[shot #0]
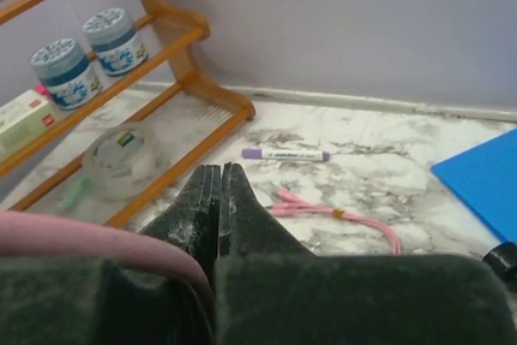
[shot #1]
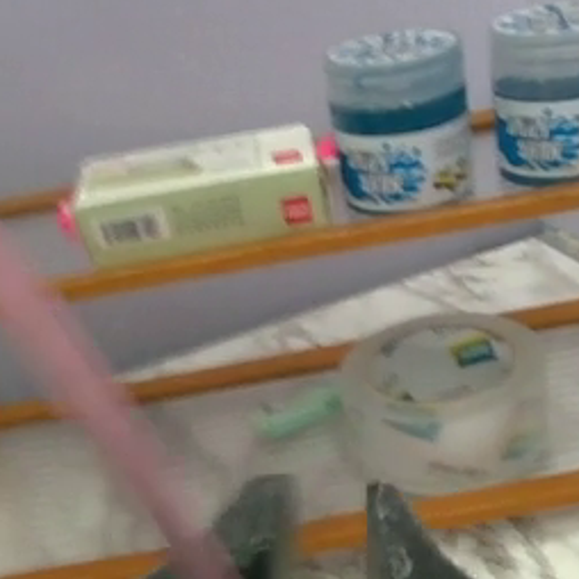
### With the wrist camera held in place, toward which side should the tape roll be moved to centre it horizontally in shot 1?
left

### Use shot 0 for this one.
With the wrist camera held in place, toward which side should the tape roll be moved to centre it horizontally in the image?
right

